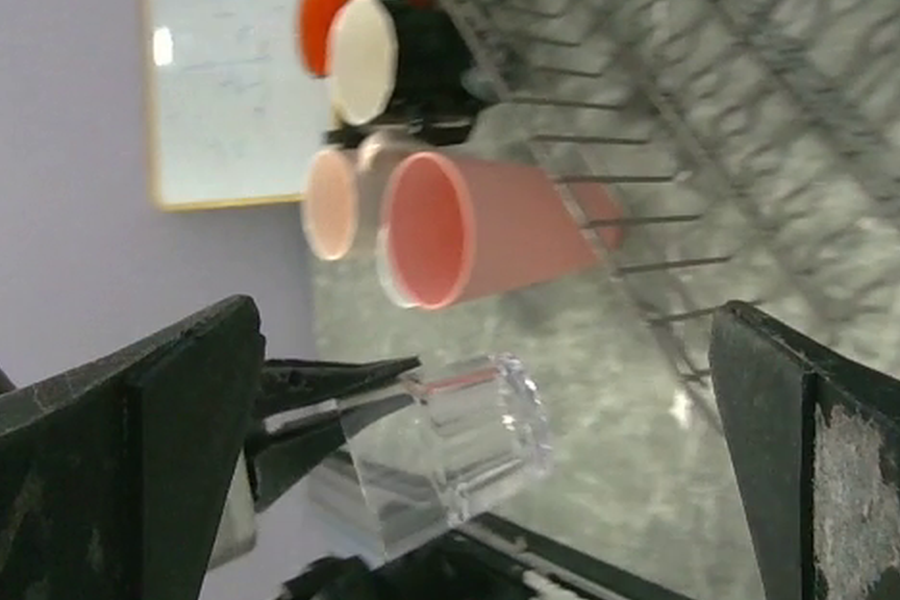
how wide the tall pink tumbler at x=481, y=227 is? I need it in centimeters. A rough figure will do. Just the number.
11
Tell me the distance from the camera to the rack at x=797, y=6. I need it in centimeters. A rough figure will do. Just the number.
38
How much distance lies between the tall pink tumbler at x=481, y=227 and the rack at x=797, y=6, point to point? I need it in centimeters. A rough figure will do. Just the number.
20
